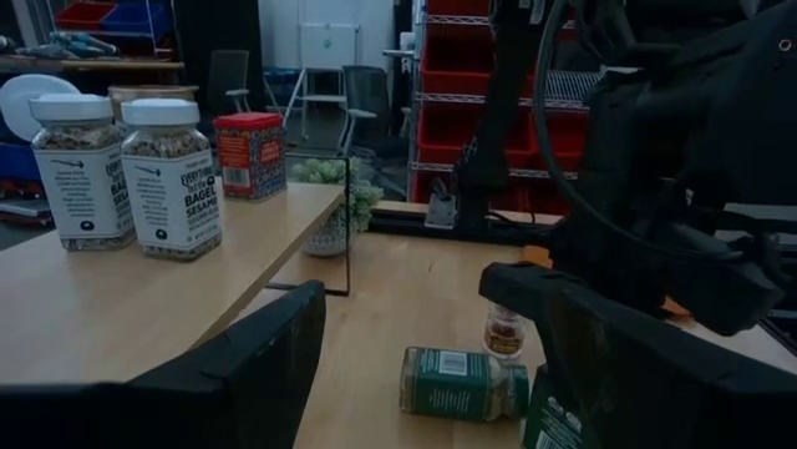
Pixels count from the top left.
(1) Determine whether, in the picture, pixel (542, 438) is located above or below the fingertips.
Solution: Below
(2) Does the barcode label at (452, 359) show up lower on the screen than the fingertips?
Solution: Yes
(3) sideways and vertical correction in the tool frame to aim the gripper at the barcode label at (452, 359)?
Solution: Right 34 millimetres, down 173 millimetres
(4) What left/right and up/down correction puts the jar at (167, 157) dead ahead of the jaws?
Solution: Left 161 millimetres, up 10 millimetres
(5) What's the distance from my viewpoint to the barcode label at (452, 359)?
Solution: 353 millimetres
